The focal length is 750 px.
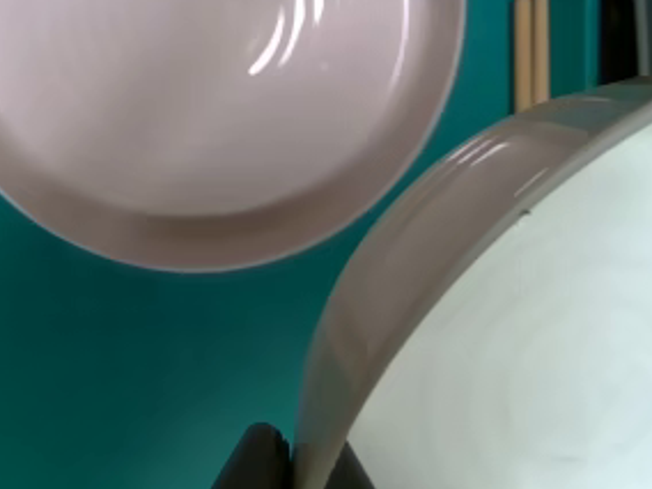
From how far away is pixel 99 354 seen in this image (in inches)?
11.46

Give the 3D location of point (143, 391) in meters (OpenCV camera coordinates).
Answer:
(-0.072, 0.058, 0.297)

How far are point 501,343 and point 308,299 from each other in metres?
0.18

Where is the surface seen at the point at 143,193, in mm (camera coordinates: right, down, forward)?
(-68, -19, 274)

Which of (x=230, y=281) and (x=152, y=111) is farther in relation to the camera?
(x=230, y=281)

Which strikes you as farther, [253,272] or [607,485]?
[253,272]

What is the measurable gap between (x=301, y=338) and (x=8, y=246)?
0.12 m

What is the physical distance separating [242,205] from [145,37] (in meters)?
0.07

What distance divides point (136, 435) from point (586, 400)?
0.22 m

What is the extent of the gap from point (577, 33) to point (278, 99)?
4.44 inches

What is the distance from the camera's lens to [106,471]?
30.2cm

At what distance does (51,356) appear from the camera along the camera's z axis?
0.948 feet

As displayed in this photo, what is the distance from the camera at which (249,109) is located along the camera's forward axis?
10.72 inches

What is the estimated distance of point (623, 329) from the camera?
0.12 m

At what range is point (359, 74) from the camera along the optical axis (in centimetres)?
27.2

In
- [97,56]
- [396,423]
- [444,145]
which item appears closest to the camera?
[396,423]

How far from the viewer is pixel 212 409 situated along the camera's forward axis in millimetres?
302

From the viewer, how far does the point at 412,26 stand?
0.27 meters

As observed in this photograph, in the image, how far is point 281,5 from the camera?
10.47 inches

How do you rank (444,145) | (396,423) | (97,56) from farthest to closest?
(444,145) > (97,56) > (396,423)

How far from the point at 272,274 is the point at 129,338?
6.1 centimetres

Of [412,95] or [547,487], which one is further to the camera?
[412,95]

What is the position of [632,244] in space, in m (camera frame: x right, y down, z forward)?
(0.047, 0.000, 0.117)
